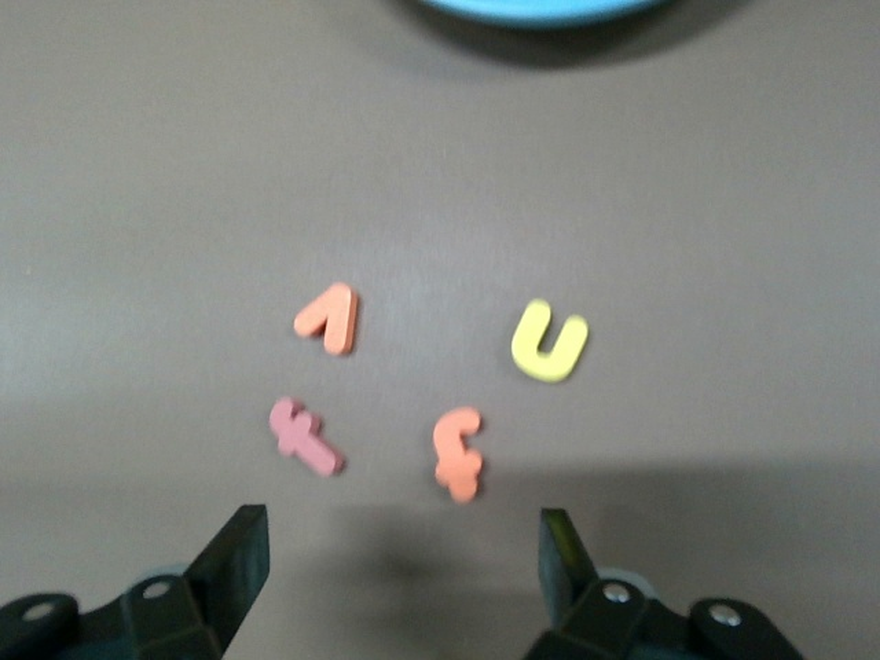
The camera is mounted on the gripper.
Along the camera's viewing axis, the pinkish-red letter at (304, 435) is 20 centimetres out.
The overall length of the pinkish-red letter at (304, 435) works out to 3 centimetres.
